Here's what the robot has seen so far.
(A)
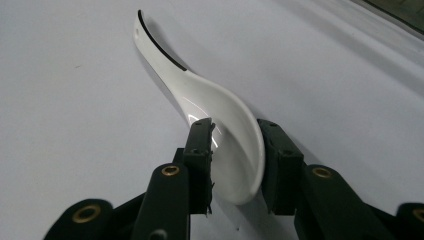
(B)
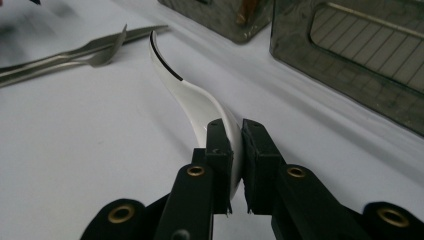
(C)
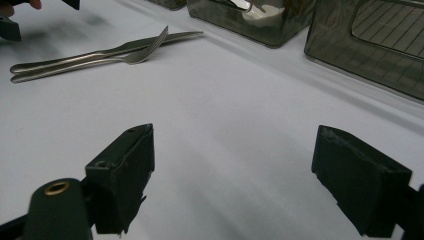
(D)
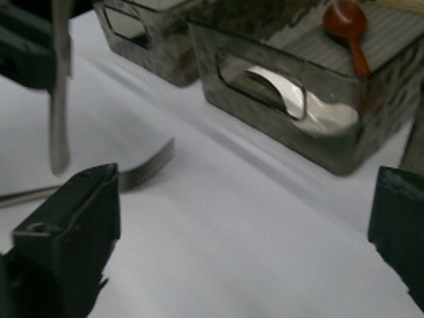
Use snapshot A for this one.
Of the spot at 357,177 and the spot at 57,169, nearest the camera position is the spot at 357,177.
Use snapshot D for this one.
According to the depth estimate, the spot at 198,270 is 200 mm from the camera.
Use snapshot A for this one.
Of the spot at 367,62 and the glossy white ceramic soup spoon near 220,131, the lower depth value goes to the glossy white ceramic soup spoon near 220,131.
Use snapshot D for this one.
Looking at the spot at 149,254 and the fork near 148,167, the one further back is the fork near 148,167.
